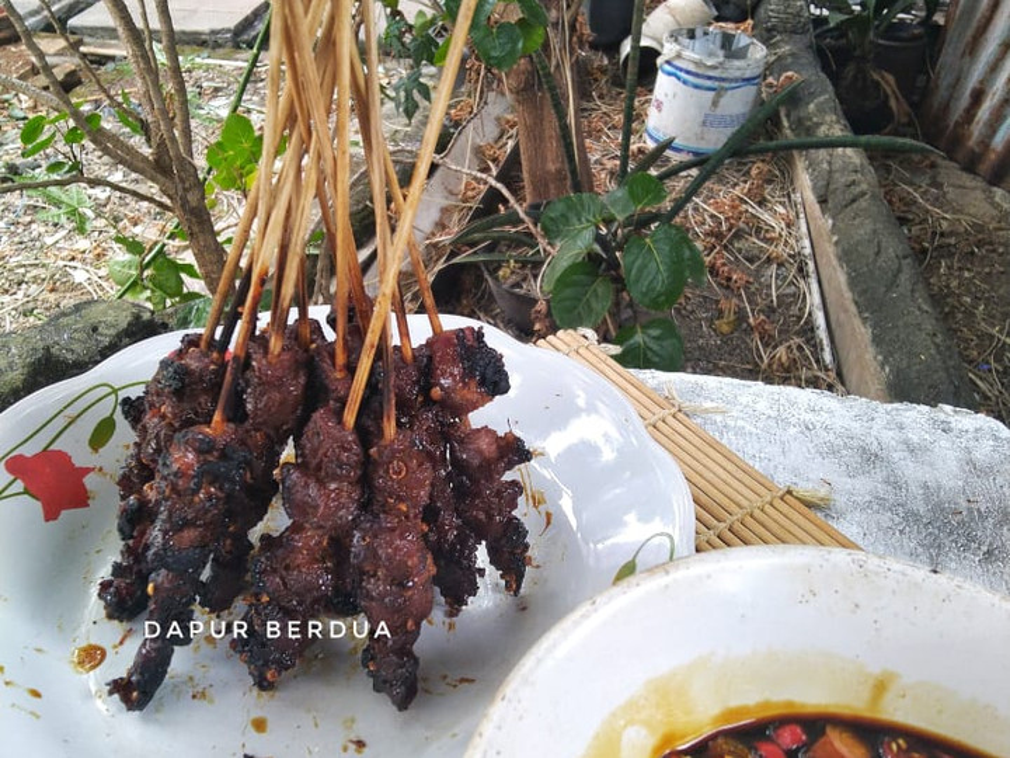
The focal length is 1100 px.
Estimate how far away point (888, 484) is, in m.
0.529
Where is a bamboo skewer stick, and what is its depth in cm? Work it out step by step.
Position in the image: (260, 275)
Edge pixels: (218, 427), (299, 132)
Size in pixels = sqrt((299 - 218)^2 + (427 - 132)^2) = 306 px
True size: about 10.8 cm
Distance = focal length * true size / size in pixels = 1100 * 10.8 / 306 = 38.8 cm
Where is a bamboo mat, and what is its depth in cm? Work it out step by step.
Position in the image: (709, 469)
Edge pixels: (554, 334), (854, 545)
Size in pixels = sqrt((854 - 554)^2 + (545 - 334)^2) = 367 px
True size: about 16.4 cm
Distance = focal length * true size / size in pixels = 1100 * 16.4 / 367 = 49.2 cm
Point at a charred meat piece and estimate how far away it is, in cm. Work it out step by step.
Position in the image: (183, 542)
Edge pixels: (135, 708), (216, 430)
Size in pixels = sqrt((216 - 135)^2 + (708 - 430)^2) = 290 px
True size: about 10.6 cm
Distance = focal length * true size / size in pixels = 1100 * 10.6 / 290 = 40.2 cm
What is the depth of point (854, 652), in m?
0.367
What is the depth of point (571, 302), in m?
0.671
